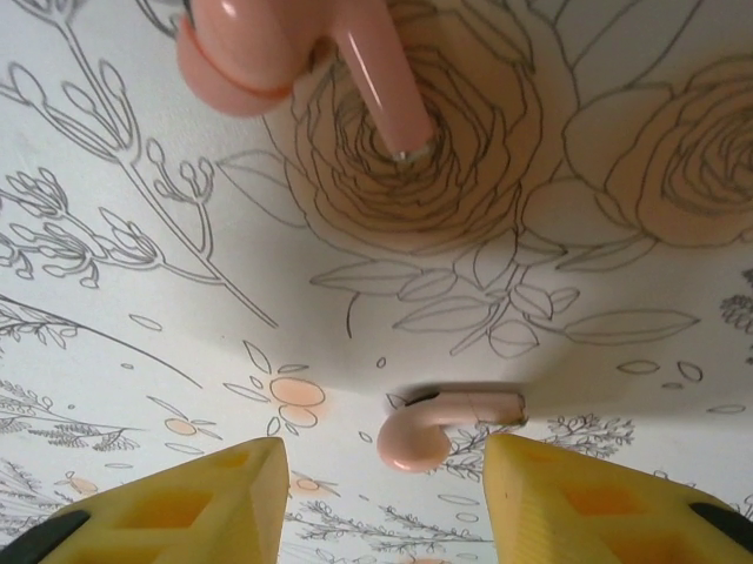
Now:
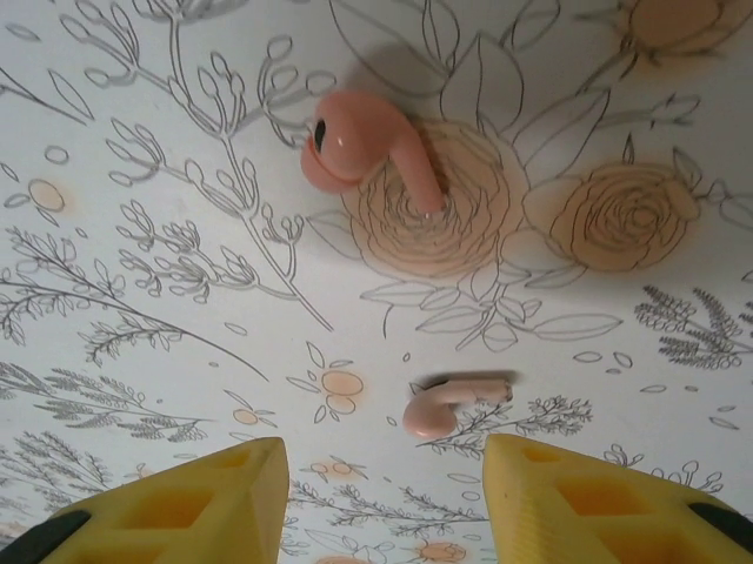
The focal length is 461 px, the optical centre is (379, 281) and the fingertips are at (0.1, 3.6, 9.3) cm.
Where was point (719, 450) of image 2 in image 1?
out of view
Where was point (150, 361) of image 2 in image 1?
[44, 360]
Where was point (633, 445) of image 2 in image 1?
[684, 473]
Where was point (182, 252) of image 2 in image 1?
[47, 216]
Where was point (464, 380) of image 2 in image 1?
[462, 394]
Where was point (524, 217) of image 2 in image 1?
[564, 159]
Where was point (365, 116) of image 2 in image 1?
out of view
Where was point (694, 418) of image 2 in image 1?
out of view
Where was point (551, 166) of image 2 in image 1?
[620, 65]
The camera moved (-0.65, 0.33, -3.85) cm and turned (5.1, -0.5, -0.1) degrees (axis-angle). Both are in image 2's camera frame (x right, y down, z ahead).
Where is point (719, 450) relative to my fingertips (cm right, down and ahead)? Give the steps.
In image 1: out of view, so can't triangulate
Depth by eye ≈ 13.2 cm
Right of the camera ≈ 9.9 cm
Down from the camera ≈ 4.9 cm
From the fingertips = (right, down, depth) - fingertips = (9.9, 4.9, 13.2) - (0.1, 3.6, 9.3) = (9.8, 1.3, 3.9) cm
Is that point where the fingertips would close? no
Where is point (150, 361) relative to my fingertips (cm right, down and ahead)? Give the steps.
In image 1: (44, 360)
Lens distortion: small
Corrected for the turn = (44, 360) rotated by (-5.1, 0.5, 0.1) degrees = (44, 402)
Parallax in x = 44 - 150 = -106 px
Pixels from centre = 44 - 379 = -335 px
Depth = (focal length · move right - pixels from centre · move ahead) / parallax = (461 · (-0.65) - (-335) · (-3.85)) / (-106) = (-299.65 - 1289.75) / (-106) = -1589.4 / (-106) = 15.0 cm
Right of the camera = (x - centre x) · depth / focal length = (150 - 379) · 15.0 / 461 = -7.5 cm
Down from the camera = (y - centre y) · depth / focal length = (361 - 281) · 15.0 / 461 = 2.6 cm
From the fingertips = (right, down, depth) - fingertips = (-7.5, 2.6, 15.0) - (0.1, 3.6, 9.3) = (-7.6, -1.0, 5.7) cm
Is that point where the fingertips would close? no
